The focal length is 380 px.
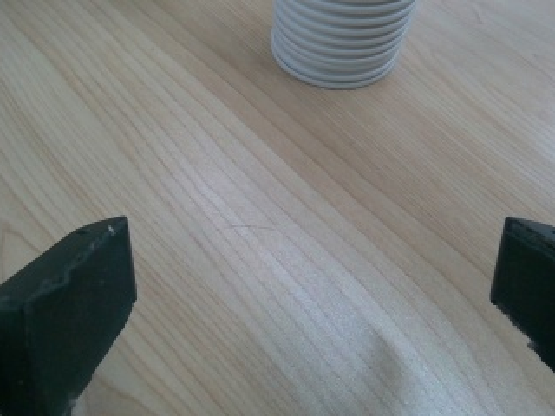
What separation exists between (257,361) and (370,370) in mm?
39

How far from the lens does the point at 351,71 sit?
0.629 feet

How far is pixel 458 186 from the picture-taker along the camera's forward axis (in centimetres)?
17.1

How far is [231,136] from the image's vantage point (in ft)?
0.593

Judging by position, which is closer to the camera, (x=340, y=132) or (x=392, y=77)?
(x=340, y=132)

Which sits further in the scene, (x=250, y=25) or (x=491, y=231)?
(x=250, y=25)

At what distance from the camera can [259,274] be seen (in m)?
0.145

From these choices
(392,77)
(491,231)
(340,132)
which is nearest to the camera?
(491,231)

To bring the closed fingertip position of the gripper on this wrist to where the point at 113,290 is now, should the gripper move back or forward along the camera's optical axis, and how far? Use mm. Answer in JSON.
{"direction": "back", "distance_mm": 32}

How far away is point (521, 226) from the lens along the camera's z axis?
3.26 inches

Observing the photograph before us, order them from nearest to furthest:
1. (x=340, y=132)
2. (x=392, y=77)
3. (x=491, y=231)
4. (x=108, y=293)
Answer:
(x=108, y=293), (x=491, y=231), (x=340, y=132), (x=392, y=77)

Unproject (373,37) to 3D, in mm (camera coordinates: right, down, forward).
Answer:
(46, -81, 178)

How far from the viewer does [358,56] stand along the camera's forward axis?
0.606 feet

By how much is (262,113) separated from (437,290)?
0.375 ft

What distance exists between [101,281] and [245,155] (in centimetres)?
10.9

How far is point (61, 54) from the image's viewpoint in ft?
0.675

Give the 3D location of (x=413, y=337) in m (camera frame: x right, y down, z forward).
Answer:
(0.049, 0.047, 0.136)

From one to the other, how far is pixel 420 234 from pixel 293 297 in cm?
6.0

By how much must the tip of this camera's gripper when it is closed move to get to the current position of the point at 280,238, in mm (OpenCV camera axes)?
(-8, 4, 41)

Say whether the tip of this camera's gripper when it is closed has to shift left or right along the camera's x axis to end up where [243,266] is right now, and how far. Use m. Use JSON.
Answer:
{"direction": "left", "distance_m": 0.022}

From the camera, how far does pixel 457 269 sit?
15.0cm

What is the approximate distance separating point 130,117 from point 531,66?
0.226 meters

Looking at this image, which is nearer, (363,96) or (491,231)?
(491,231)

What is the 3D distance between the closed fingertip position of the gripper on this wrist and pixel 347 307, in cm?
4.3

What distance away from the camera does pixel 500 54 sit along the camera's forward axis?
0.223 m

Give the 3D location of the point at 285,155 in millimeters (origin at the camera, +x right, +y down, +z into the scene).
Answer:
(4, -25, 176)

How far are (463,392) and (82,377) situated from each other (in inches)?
4.69
